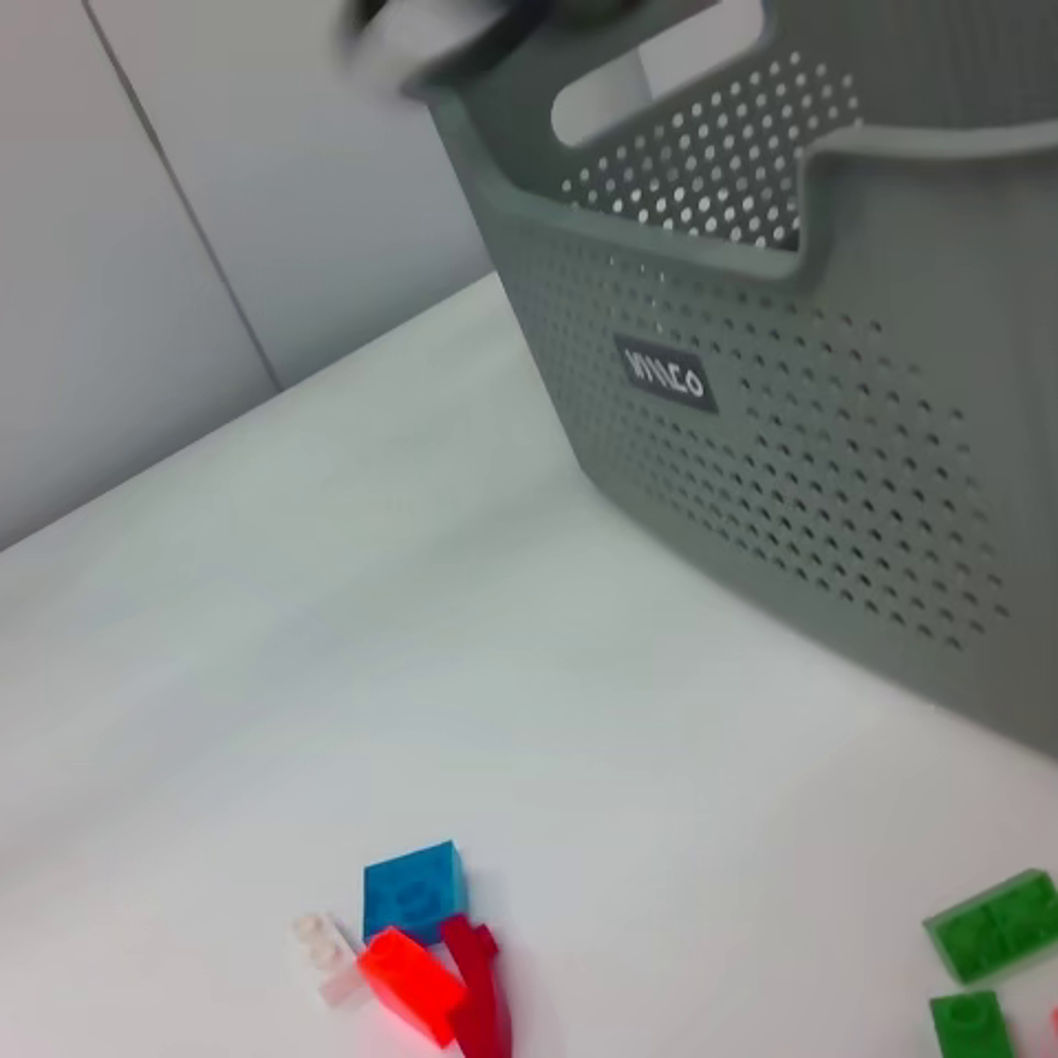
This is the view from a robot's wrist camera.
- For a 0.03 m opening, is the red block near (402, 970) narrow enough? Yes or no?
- Yes.
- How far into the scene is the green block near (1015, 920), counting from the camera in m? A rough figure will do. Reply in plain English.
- Around 0.33 m.
